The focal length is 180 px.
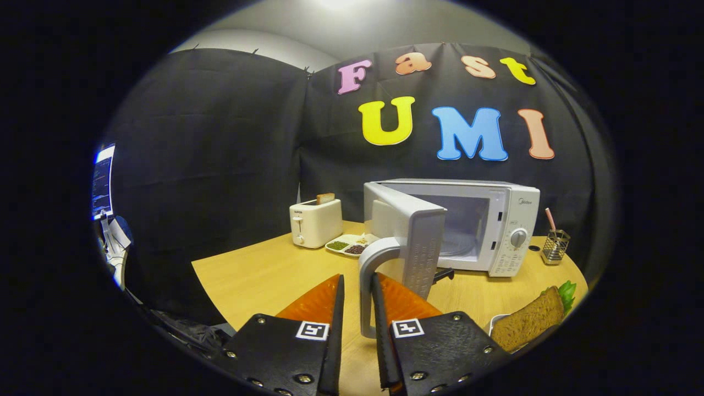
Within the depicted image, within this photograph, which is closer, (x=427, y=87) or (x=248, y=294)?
(x=248, y=294)

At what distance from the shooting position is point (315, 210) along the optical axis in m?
0.558

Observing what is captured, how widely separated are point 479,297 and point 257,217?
1.073 m

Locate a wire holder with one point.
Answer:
(555, 246)

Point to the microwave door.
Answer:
(410, 234)

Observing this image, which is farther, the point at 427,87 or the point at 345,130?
the point at 345,130

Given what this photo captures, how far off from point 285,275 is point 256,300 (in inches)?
5.05

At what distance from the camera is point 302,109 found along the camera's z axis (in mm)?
1065

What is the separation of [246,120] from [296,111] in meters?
0.383

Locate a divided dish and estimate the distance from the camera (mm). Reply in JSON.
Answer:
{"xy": [349, 246], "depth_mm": 562}

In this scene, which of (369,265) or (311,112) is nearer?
(369,265)

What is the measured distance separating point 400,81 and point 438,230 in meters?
1.006

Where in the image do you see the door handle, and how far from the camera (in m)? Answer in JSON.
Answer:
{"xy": [367, 291], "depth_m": 0.135}

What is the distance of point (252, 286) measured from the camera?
340 mm

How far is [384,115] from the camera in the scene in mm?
822

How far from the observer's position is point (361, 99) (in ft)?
2.870

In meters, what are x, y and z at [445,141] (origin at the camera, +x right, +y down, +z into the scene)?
(0.391, -0.326, 0.687)

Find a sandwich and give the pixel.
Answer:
(531, 319)

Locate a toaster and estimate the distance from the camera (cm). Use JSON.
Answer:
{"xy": [315, 223], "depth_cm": 56.2}

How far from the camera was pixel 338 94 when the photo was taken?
940 mm

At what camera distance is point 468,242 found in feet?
1.366

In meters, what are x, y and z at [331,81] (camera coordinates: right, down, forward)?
(-0.178, -0.977, 0.948)

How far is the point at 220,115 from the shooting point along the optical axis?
627 millimetres
